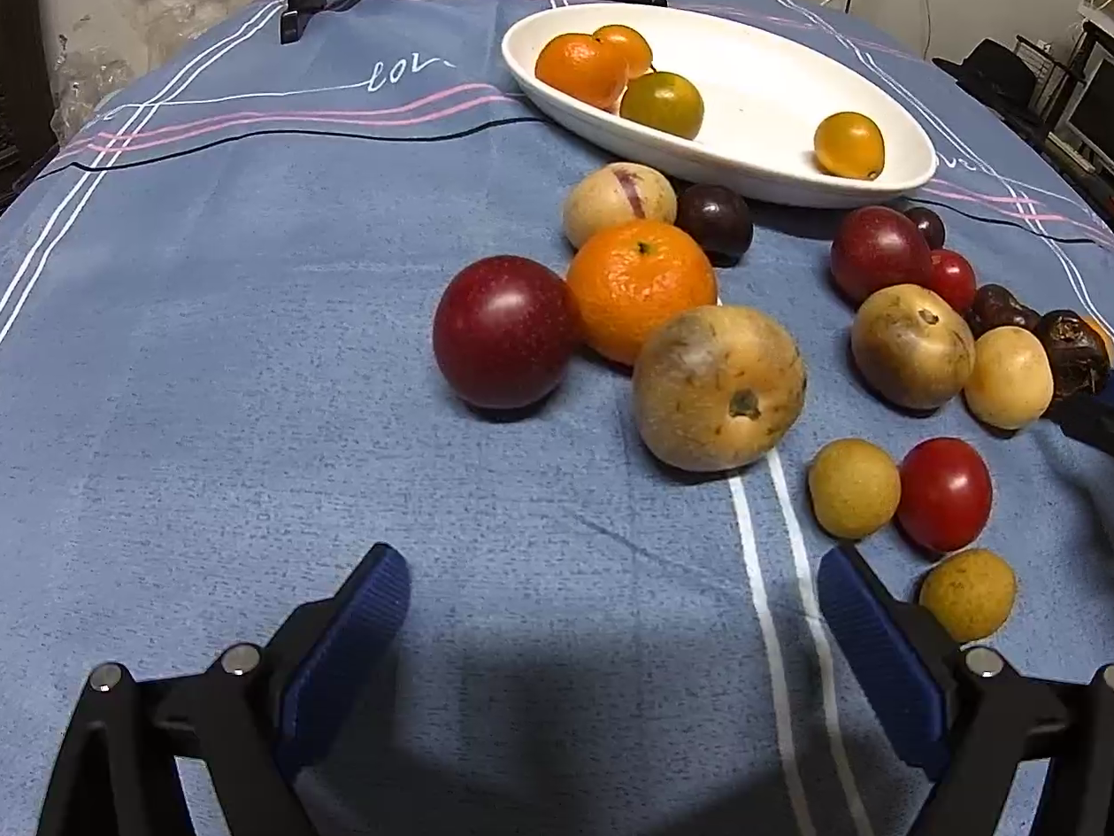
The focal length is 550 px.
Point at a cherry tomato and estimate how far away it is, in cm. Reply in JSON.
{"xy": [947, 491], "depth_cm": 12.3}
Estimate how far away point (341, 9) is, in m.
0.377
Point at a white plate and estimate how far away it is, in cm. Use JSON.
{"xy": [765, 88], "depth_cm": 32.0}
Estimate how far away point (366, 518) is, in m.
0.121
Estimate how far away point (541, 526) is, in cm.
12.8
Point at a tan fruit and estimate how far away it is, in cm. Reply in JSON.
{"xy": [721, 375], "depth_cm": 12.1}
